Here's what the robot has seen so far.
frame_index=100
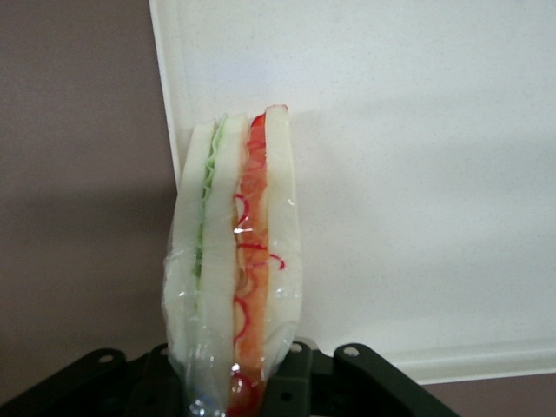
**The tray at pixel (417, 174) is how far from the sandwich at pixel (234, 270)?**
approximately 0.130 metres

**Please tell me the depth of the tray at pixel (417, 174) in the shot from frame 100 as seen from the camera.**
approximately 0.198 metres

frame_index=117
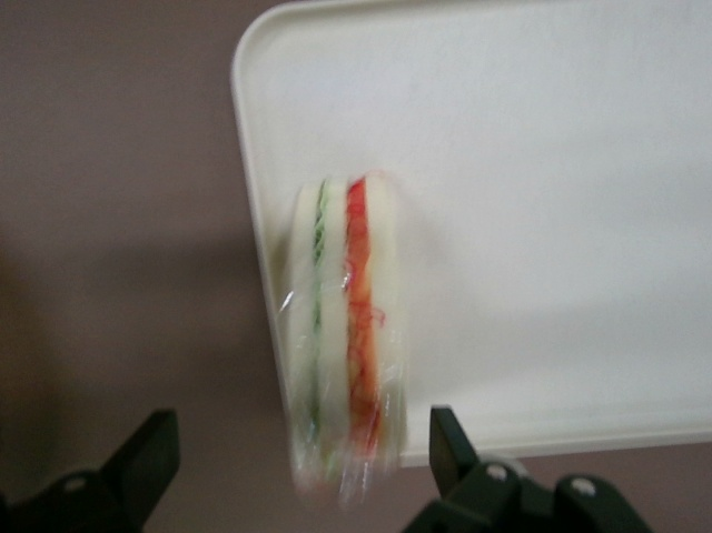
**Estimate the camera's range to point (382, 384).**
approximately 0.192 metres

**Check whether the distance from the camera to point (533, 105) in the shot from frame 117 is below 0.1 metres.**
no

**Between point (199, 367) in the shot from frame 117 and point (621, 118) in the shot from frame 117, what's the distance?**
approximately 0.292 metres

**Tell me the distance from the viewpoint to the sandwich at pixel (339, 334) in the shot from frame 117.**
approximately 0.193 metres

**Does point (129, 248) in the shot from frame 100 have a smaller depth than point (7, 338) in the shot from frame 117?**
yes

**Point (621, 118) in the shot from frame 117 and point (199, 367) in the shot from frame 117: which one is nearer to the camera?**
point (621, 118) in the shot from frame 117

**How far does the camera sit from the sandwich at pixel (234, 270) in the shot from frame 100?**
approximately 0.125 metres

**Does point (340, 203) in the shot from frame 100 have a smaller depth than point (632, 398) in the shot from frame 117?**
yes

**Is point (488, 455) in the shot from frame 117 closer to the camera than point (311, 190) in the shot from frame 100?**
no

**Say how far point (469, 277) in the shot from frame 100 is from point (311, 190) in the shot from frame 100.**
approximately 0.118 metres

